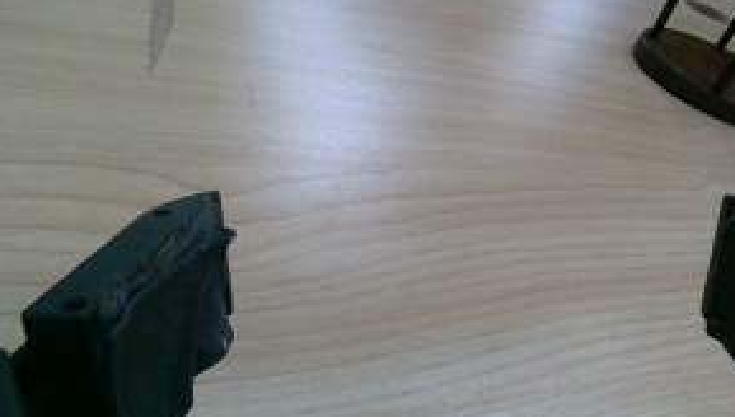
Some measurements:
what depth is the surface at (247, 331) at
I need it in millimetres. Approximately 136 millimetres.
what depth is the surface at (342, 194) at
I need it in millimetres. Approximately 181 millimetres.
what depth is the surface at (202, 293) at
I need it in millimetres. Approximately 83 millimetres.
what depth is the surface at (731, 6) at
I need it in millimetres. Approximately 554 millimetres.
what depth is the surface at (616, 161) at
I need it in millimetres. Approximately 243 millimetres.
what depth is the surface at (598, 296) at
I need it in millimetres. Approximately 174 millimetres.
